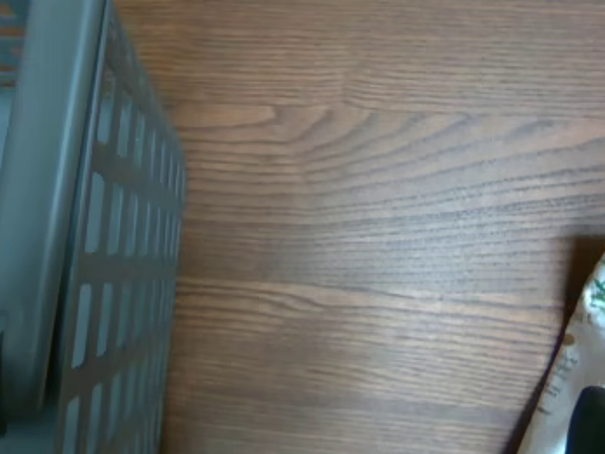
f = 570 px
[request] What's the camera depth reading for the spot at pixel (x=536, y=204) (m)? Reply in plain English.
[reply] The distance between the camera and the spot at pixel (x=536, y=204) comes out to 0.381 meters.
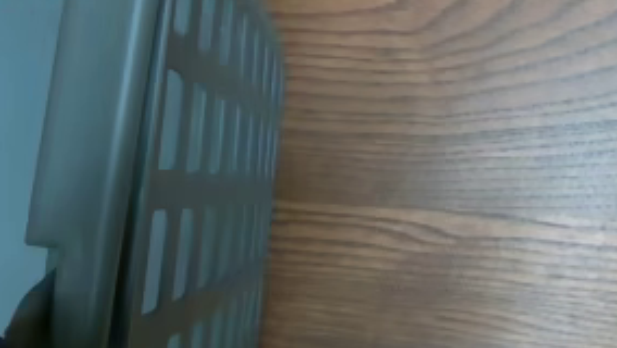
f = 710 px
[request] What's the camera depth reading for the spot at pixel (x=372, y=281) (m)? Reply in plain English.
[reply] The distance between the camera and the spot at pixel (x=372, y=281) comes out to 0.380 meters.
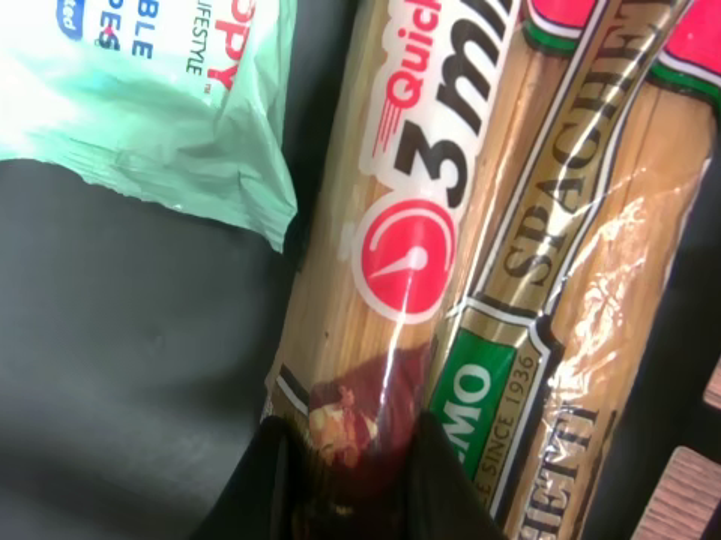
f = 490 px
[request] What's the camera depth reading for the spot at pixel (x=153, y=299) (m)? Reply in plain English.
[reply] The distance between the camera and the spot at pixel (x=153, y=299) comes out to 0.110 meters.
